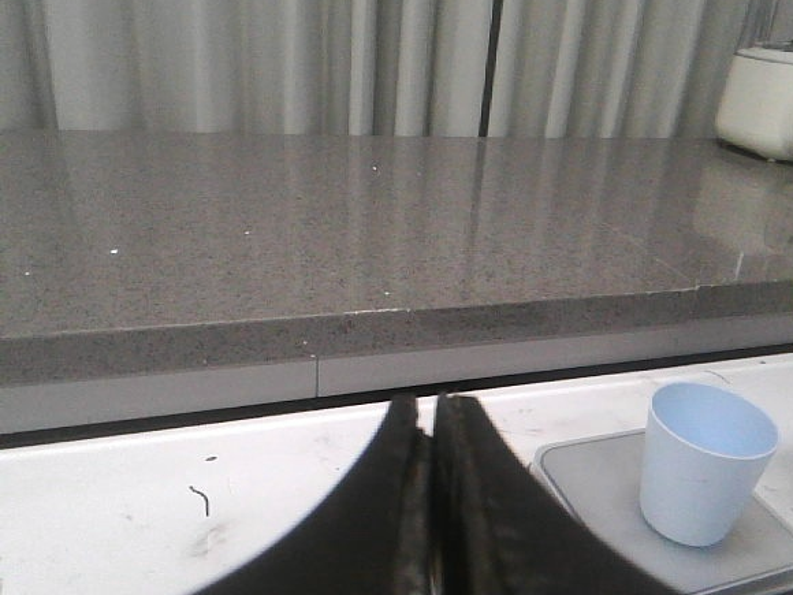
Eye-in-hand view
Question: What's the physical length of the cup (mm)?
Answer: close to 103 millimetres

